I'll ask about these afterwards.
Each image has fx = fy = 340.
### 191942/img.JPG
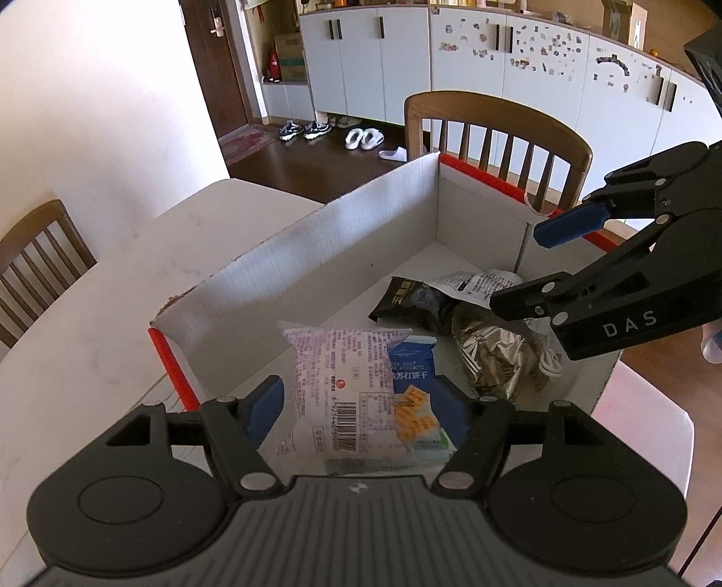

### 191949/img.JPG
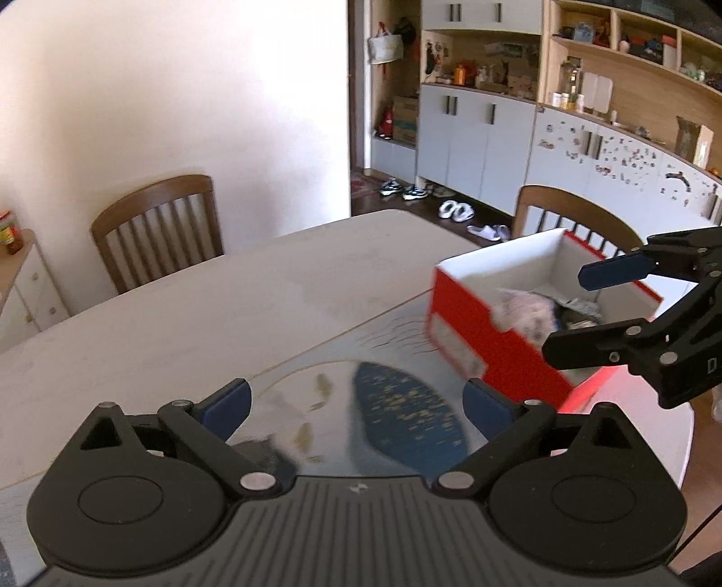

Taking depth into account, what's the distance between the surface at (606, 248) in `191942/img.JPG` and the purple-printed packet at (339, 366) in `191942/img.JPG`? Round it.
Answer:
Roughly 8 inches
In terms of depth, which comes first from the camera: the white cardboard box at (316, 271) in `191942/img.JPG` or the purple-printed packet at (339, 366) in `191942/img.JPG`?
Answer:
The purple-printed packet
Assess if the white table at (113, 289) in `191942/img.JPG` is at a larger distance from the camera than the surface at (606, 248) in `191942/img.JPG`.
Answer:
Yes
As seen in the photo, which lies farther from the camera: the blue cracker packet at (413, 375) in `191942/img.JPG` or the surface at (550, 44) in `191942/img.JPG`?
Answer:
The surface at (550, 44) in `191942/img.JPG`
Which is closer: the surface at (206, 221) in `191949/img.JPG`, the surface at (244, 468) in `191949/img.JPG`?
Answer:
The surface at (244, 468) in `191949/img.JPG`
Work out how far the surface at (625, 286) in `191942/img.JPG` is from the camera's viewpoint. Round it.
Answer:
Roughly 4 inches
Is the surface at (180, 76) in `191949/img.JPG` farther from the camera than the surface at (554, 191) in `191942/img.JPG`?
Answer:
No
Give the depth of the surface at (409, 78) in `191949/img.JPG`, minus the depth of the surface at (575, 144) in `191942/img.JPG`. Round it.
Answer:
75 inches
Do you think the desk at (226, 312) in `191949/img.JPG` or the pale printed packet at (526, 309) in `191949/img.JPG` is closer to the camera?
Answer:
The pale printed packet
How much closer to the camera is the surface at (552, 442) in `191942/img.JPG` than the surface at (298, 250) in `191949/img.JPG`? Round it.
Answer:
21 inches
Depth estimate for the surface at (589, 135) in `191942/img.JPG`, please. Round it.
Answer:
Roughly 47 inches
